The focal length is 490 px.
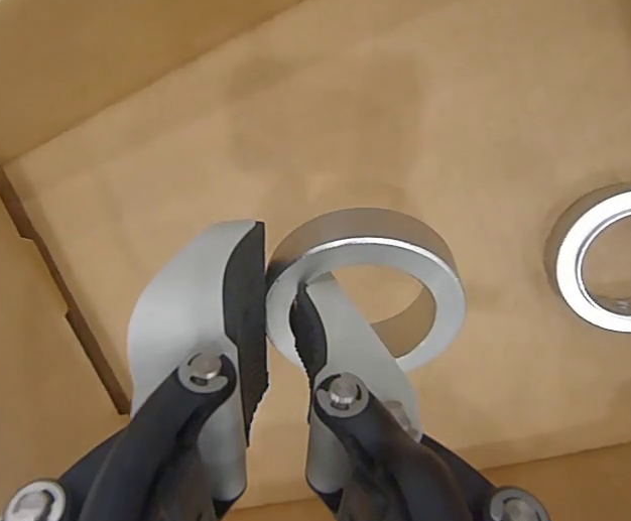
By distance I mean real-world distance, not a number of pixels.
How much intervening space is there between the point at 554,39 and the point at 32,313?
0.226m

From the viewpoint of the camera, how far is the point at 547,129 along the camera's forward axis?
0.549ft

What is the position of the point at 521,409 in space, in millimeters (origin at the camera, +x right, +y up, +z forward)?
(83, -60, 199)

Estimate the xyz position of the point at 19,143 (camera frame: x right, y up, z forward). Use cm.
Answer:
(-12.4, 5.0, 19.2)

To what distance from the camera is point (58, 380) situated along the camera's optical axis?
0.204m

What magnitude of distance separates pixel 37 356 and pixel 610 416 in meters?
0.238

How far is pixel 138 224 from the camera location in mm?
203

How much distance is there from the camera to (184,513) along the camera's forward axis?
7.6 centimetres

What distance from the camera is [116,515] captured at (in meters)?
0.063

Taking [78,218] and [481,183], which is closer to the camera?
[481,183]

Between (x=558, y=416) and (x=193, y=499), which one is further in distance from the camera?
(x=558, y=416)

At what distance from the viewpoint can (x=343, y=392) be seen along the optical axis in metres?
0.088

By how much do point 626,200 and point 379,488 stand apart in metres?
0.132

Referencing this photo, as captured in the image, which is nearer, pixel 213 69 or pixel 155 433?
pixel 155 433

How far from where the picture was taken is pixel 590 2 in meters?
0.155

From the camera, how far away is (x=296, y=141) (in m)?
0.183

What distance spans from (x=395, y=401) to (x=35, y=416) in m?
0.173

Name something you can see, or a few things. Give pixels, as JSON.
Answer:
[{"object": "metal ring", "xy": [448, 292]}]
